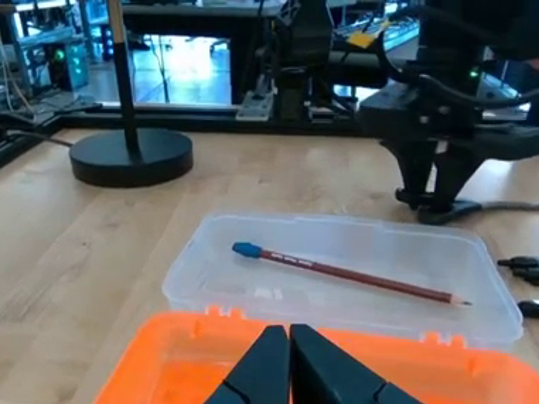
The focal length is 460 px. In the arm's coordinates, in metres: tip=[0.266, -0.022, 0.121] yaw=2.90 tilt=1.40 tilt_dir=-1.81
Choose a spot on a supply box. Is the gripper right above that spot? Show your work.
Supply box: at (351, 283)
Spot straight below the gripper: below the picture
Offset right in the picture ≈ 0.076 m
Offset up in the picture ≈ 0.213 m
Picture right, in the arm's axes = (cos(yaw), sin(yaw)) = (cos(2.90), sin(2.90)) = (-0.971, 0.239)
Picture up, in the arm's axes = (-sin(yaw), cos(yaw)) = (-0.239, -0.971)
Move = offset right * picture right + offset up * picture up = 0.076 * (-0.971, 0.239) + 0.213 * (-0.239, -0.971) = (-0.125, -0.189) m
New position = tip + move = (0.266, -0.022) + (-0.125, -0.189) = (0.141, -0.211) m
Length of the move = sqrt((-0.125)^2 + (-0.189)^2) = 0.227 m
Lined up (within 0.02 m)? 0.227 >= 0.02, so no
